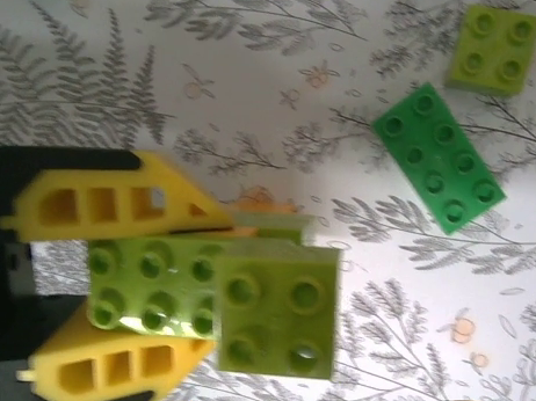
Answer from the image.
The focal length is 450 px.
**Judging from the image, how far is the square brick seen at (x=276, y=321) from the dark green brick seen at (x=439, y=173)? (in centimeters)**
Around 12.3 cm.

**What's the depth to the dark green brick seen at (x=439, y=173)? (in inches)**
8.1 in, roughly.

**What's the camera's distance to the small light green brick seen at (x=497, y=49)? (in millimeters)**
Close to 193 mm.

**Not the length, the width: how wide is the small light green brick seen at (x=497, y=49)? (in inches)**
Looks like 1.3 in.

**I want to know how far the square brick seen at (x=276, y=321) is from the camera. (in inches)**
4.5 in, roughly.

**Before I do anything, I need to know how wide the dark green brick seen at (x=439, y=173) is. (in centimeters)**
The dark green brick seen at (x=439, y=173): about 3.1 cm.

